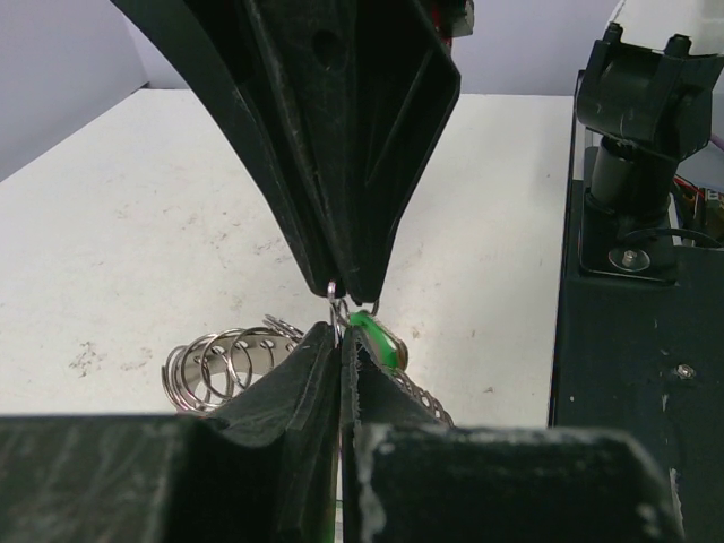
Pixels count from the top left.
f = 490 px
the depth at the spot at pixel (609,53)? In meters, please. Answer in JSON.
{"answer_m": 0.35}
the depth at the spot at pixel (101,119)? In meters, please. Answer in JSON.
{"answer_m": 0.77}
the depth at the spot at pixel (594,415)? In meters, please. Answer in JSON.
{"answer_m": 0.30}
the depth at the spot at pixel (127,162)? In meters, please. Answer in JSON.
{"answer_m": 0.64}
the depth at the spot at pixel (481,396)? In meters, please. Answer in JSON.
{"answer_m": 0.32}
the depth at the spot at pixel (415,232)? In meters, please. Answer in JSON.
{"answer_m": 0.46}
does the camera sit more than 1 metre from the spot at pixel (525,93)
Answer in JSON.
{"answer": false}
